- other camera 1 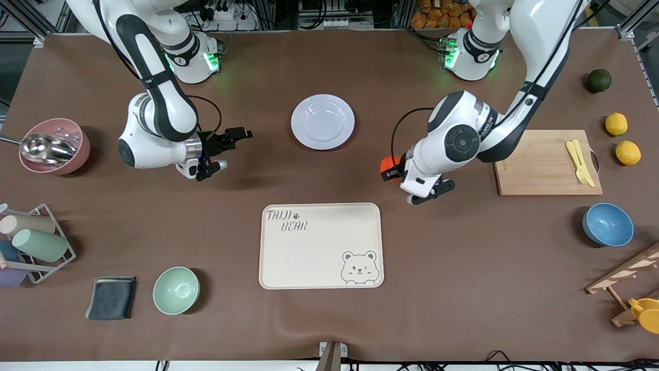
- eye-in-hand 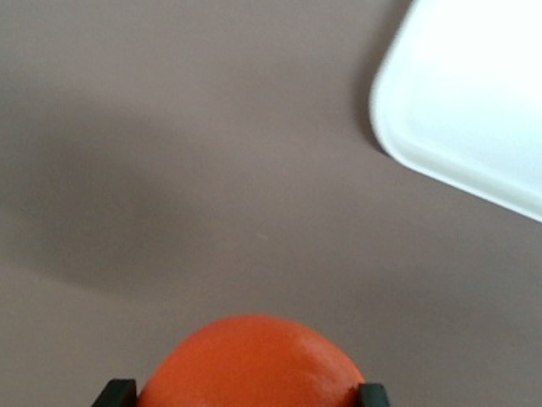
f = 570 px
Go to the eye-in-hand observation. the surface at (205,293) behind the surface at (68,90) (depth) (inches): 1.8
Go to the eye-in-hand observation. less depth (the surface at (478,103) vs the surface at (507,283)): surface at (478,103)
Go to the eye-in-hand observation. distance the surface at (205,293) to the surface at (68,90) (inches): 4.9
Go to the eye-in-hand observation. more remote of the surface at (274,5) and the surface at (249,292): surface at (249,292)
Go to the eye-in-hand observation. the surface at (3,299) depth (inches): 11.9
